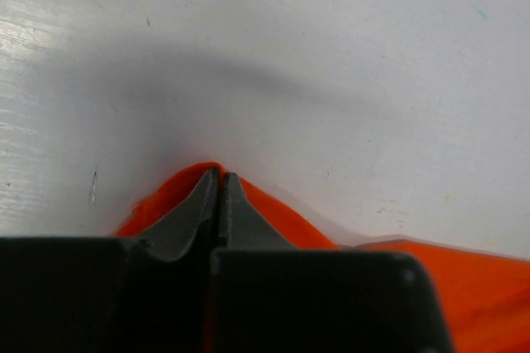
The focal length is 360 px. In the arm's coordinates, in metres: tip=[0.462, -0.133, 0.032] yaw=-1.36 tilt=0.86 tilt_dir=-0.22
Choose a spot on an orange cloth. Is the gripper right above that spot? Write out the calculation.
Orange cloth: pixel (484, 289)
Spot straight below the gripper: (208, 171)
Error right in the image ≈ 0.237 m
Error up in the image ≈ -0.118 m
Image right, in the arm's axes = (cos(yaw), sin(yaw)) = (cos(-1.36), sin(-1.36)) = (0.209, -0.978)
Image up, in the arm's axes = (-sin(yaw), cos(yaw)) = (0.978, 0.209)
Move = error right × image right + error up × image up = 0.237 × (0.209, -0.978) + (-0.118) × (0.978, 0.209) = (-0.066, -0.256) m
New position = tip + move = (0.462, -0.133) + (-0.066, -0.256) = (0.396, -0.389) m
Distance to move = √((-0.066)² + (-0.256)²) = 0.264 m
Lined up (within 0.02 m)? 0.264 ≥ 0.02, so no
